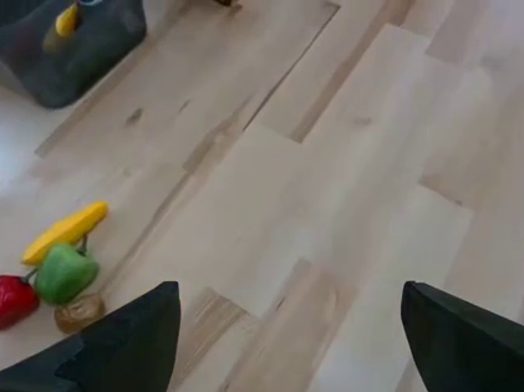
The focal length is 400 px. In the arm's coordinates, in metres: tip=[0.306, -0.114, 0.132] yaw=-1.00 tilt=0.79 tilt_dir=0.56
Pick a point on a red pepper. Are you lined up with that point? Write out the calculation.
Red pepper: pixel (8, 300)
Spot straight below the gripper: (270, 364)
Error right in the picture ≈ -0.157 m
Error up in the picture ≈ 0.033 m
Picture right, in the arm's axes = (cos(yaw), sin(yaw)) = (cos(-1.00), sin(-1.00)) = (0.540, -0.841)
Picture up, in the arm's axes = (-sin(yaw), cos(yaw)) = (0.841, 0.540)
Move = error right × picture right + error up × picture up = -0.157 × (0.540, -0.841) + 0.033 × (0.841, 0.540) = (-0.057, 0.150) m
New position = tip + move = (0.306, -0.114) + (-0.057, 0.150) = (0.249, 0.036) m
Length of the move = √((-0.057)² + 0.150²) = 0.160 m
Lined up (within 0.02 m)? 0.160 ≥ 0.02, so no
